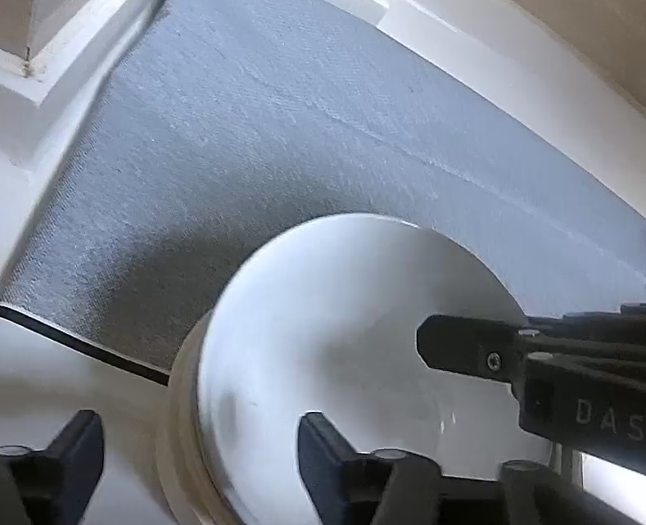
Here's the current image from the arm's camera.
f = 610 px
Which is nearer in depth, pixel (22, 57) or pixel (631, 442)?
pixel (631, 442)
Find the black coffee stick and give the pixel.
This image doesn't seem to have a black coffee stick in it.
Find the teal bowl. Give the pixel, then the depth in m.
I can't tell, because I don't see any teal bowl.
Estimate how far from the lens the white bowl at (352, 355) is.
around 0.191 meters
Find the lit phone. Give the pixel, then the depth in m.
This image doesn't seem to have a lit phone in it.
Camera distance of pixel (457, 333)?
around 0.181 meters
